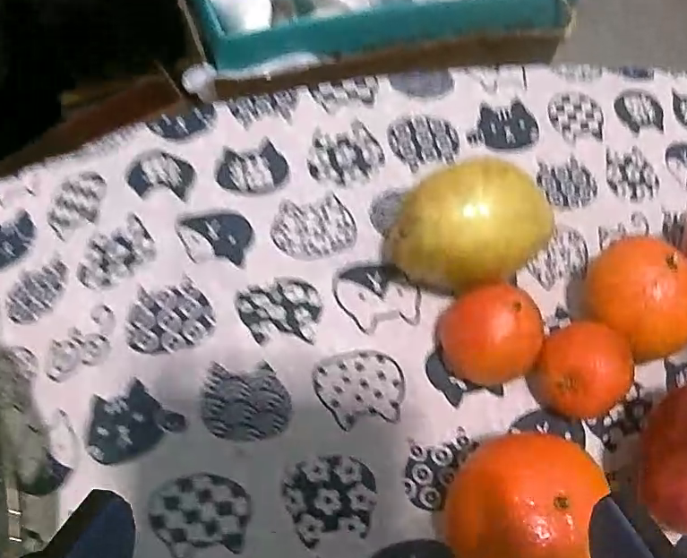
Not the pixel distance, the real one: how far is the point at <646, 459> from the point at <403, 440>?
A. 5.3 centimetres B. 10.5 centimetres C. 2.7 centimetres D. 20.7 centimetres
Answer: B
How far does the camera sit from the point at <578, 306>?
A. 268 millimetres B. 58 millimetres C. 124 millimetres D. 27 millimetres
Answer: A
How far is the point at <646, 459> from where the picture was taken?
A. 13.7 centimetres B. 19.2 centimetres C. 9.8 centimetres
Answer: B
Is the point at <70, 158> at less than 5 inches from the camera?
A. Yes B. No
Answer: B
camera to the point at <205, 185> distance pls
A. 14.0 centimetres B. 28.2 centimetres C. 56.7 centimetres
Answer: B
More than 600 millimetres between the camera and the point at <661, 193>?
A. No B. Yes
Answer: A
